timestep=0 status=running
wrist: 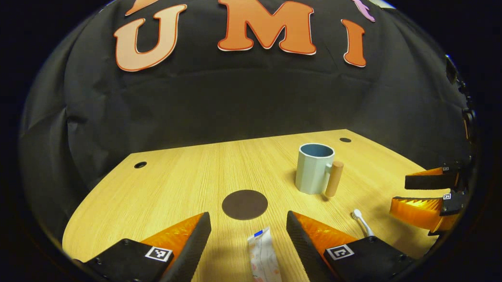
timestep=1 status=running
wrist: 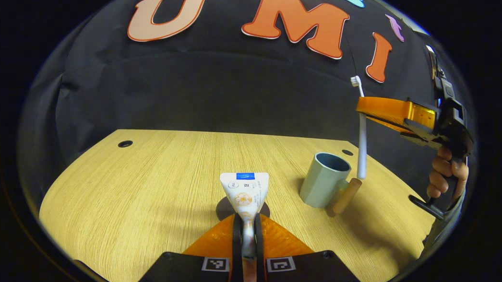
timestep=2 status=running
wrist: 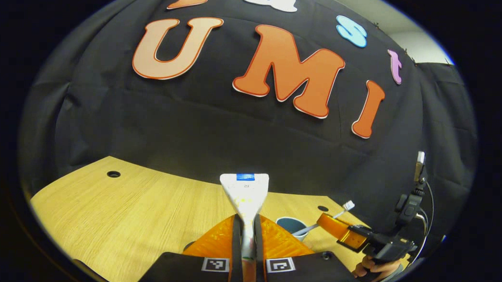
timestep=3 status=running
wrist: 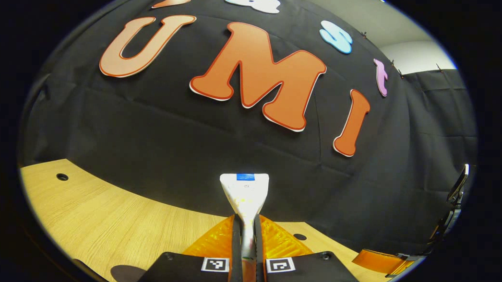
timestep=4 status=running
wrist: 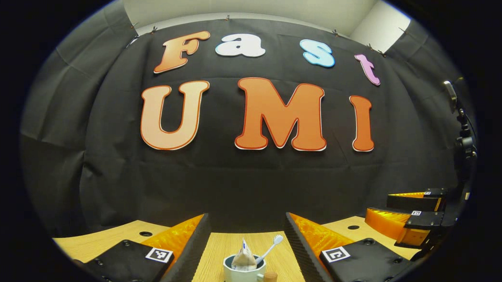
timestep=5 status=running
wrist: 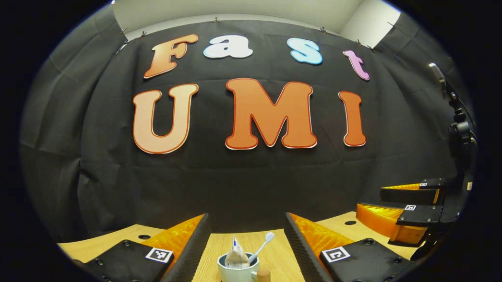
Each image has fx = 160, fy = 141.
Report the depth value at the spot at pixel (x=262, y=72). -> Looks like 62.1 centimetres.
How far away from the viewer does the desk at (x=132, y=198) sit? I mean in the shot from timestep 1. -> Estimated at 19.2 centimetres.
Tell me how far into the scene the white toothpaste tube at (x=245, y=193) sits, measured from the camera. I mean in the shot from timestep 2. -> About 12.8 centimetres from the camera.
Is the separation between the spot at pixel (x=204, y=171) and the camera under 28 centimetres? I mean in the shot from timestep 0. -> no
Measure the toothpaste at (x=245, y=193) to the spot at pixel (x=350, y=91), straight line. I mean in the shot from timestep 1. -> ~66.4 centimetres
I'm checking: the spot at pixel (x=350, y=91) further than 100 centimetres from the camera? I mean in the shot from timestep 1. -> no
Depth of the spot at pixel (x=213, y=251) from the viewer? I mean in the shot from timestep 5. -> That's 41.1 centimetres.
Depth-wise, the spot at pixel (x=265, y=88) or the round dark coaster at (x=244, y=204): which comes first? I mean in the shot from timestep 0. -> The round dark coaster at (x=244, y=204).
